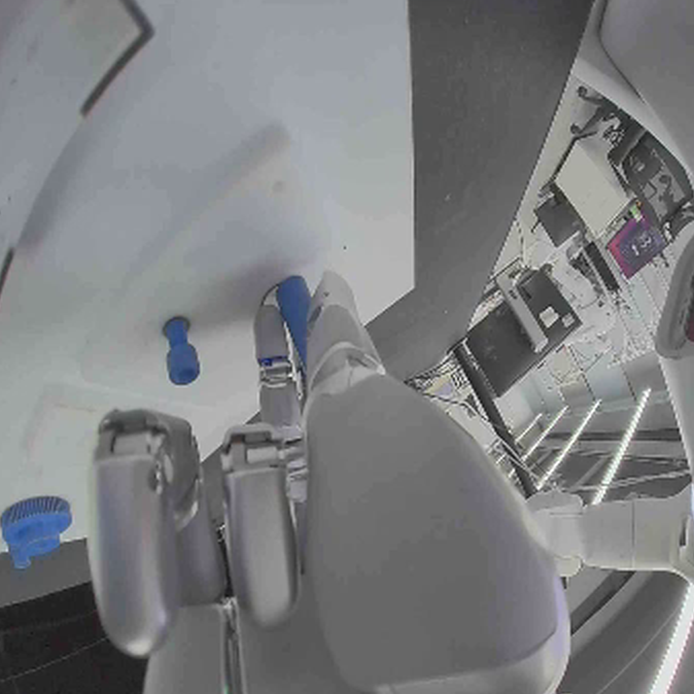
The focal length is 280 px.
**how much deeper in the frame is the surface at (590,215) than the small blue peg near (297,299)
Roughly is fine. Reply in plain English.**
The surface at (590,215) is 149 centimeters farther back.

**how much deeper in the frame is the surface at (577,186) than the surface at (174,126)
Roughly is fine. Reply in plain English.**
The surface at (577,186) is 155 centimeters farther back.

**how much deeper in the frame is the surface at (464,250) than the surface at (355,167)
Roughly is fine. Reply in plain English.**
The surface at (464,250) is 13 centimeters farther back.

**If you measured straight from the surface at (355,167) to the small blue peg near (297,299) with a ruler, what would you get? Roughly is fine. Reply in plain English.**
The distance is about 5 centimeters.

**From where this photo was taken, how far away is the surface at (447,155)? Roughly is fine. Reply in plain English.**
Roughly 13 centimeters from the viewpoint.

